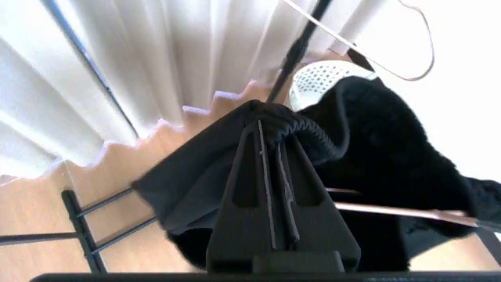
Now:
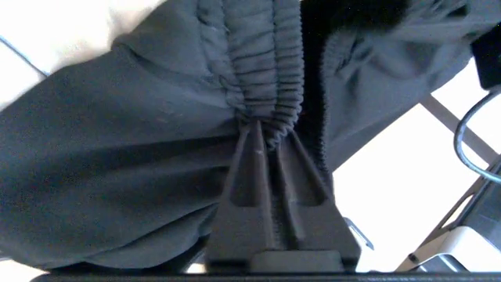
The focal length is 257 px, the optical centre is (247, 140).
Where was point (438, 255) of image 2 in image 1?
out of view
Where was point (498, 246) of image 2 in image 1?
out of view
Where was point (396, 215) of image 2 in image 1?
out of view
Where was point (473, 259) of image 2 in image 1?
out of view
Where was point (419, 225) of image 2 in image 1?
out of view
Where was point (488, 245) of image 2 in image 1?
out of view
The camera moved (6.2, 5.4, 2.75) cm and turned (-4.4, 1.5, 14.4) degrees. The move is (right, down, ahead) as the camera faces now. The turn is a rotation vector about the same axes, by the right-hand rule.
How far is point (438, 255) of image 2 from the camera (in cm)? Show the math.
Same point in image 1: out of view, so can't triangulate
Depth ≈ 33.3 cm
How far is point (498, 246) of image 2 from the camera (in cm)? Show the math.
Same point in image 1: out of view, so can't triangulate
Depth ≈ 33.1 cm
